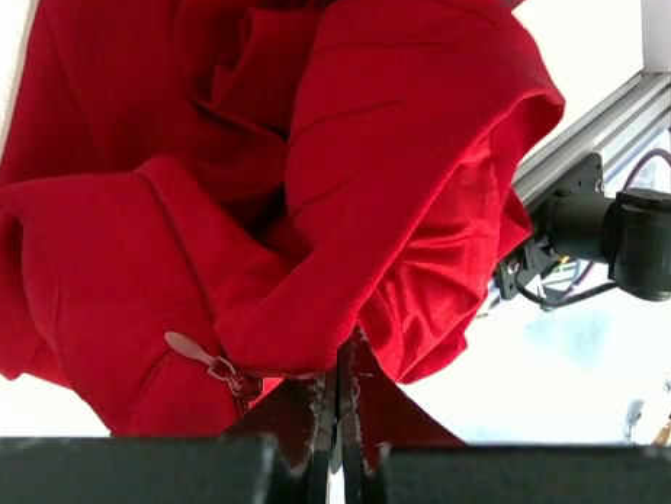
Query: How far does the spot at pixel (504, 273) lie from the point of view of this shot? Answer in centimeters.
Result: Around 51.8 cm.
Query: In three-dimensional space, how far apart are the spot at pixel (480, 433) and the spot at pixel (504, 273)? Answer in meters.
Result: 0.173 m
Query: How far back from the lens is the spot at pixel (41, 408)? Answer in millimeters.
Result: I'd say 285 mm.
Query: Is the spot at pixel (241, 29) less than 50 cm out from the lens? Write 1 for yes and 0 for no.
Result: 1
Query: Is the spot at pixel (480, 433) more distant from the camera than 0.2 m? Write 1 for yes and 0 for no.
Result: 1
